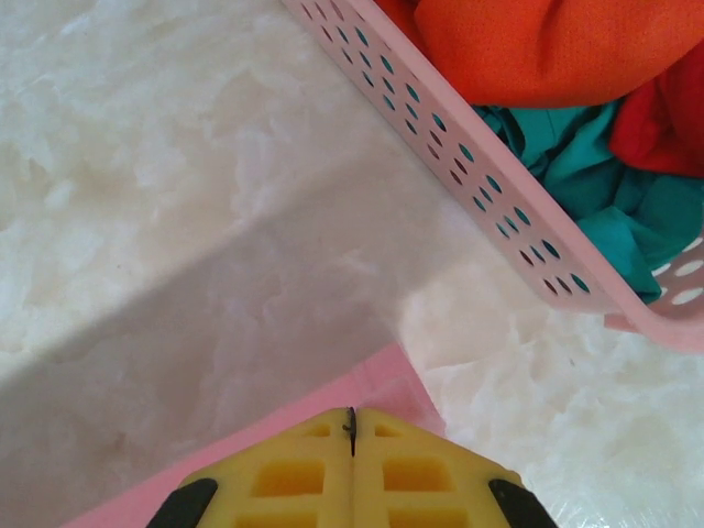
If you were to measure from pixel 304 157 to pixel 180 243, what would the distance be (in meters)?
0.074

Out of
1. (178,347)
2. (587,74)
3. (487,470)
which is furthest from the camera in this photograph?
(178,347)

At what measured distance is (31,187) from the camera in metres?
0.224

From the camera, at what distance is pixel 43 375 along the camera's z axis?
21.3cm

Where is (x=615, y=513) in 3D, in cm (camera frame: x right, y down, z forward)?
(11.3, 10.5, 18.3)

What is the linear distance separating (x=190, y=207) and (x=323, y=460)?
0.175 m

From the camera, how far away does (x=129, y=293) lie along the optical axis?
213 millimetres

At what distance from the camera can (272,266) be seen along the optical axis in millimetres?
208

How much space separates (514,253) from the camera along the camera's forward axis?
0.186m

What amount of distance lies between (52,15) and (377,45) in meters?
0.201

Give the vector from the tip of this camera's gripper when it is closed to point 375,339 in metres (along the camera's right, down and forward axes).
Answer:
(0.010, -0.003, 0.107)

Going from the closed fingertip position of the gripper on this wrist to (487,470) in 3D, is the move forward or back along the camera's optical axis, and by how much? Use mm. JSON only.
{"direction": "back", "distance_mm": 27}

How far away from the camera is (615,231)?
0.464ft

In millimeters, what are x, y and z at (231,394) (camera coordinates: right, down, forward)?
(-57, 59, 204)

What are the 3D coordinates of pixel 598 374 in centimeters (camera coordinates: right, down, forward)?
(10.9, 4.7, 19.0)

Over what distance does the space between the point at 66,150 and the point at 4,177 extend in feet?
0.120

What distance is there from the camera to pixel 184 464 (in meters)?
0.201

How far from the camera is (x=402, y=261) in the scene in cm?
20.3

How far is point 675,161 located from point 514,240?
2.49 inches

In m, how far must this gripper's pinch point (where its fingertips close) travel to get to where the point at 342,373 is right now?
0.108

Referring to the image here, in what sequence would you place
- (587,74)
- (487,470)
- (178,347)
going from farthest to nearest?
(178,347) > (587,74) > (487,470)

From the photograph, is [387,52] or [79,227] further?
[79,227]

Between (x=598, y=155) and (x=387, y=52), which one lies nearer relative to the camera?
(x=387, y=52)

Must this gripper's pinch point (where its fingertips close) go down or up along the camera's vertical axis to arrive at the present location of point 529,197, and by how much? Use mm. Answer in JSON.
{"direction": "up", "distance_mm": 55}

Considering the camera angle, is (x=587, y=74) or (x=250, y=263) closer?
(x=587, y=74)

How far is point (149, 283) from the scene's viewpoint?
8.39 inches

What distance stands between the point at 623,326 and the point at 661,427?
8.3 cm
